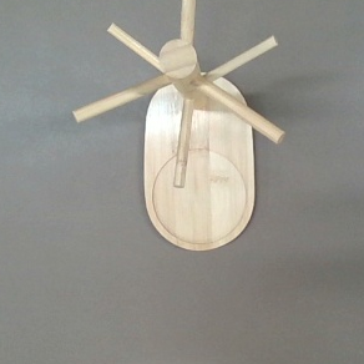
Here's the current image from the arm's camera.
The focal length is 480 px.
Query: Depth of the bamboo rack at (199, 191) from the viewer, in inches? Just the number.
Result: 23.9
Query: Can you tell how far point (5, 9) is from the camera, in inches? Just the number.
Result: 24.3
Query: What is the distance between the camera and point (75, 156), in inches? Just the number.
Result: 24.6
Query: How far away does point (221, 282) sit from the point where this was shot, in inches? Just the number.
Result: 24.5
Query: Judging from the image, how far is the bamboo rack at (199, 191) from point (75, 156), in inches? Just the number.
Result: 6.4
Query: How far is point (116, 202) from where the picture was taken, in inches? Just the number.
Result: 24.6
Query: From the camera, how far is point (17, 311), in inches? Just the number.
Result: 25.4
